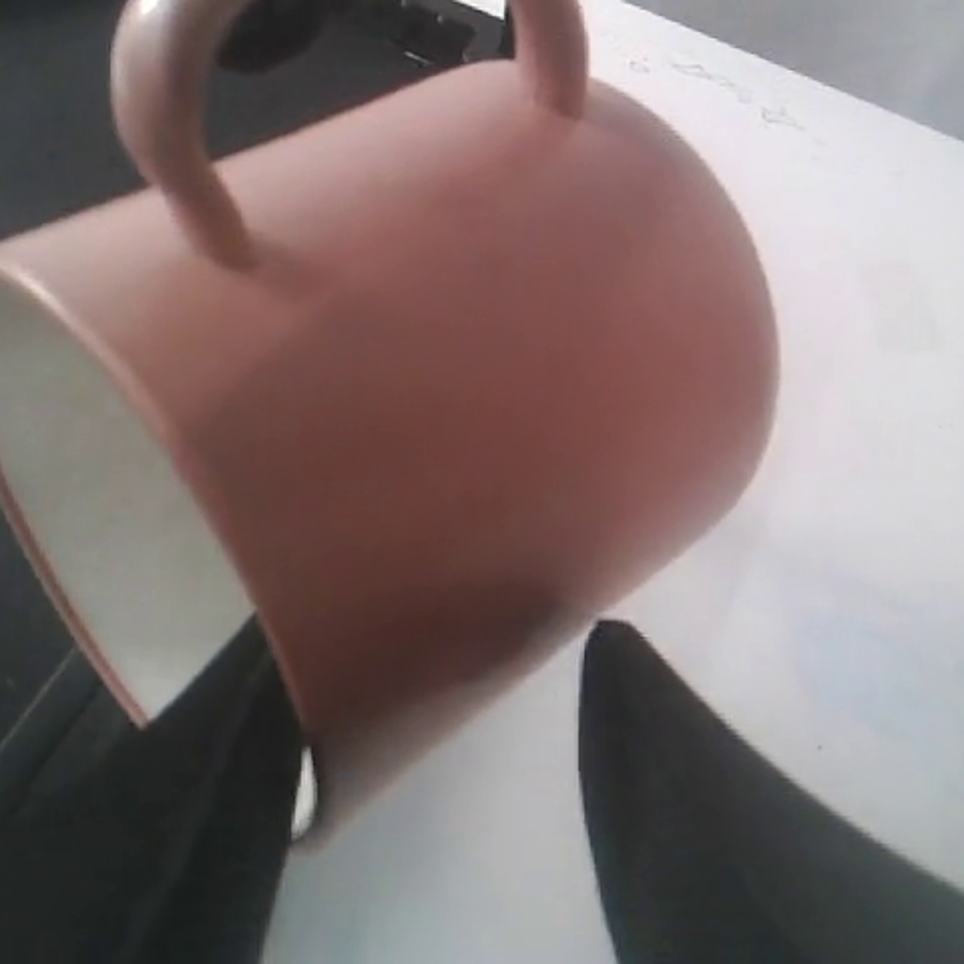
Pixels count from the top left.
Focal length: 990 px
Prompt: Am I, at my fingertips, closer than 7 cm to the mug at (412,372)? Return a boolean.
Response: true

